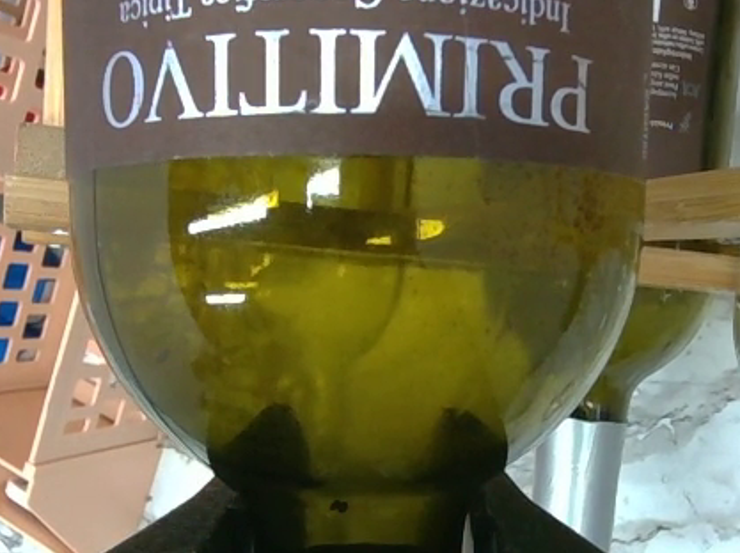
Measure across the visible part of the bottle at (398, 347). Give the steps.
Actual span ≈ 6.9 cm
Edges: (103, 347), (607, 347)
Span in pixels = 607 − 103 = 504 px
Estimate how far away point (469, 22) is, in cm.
8.4
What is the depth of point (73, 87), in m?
0.10
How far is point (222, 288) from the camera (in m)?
0.09
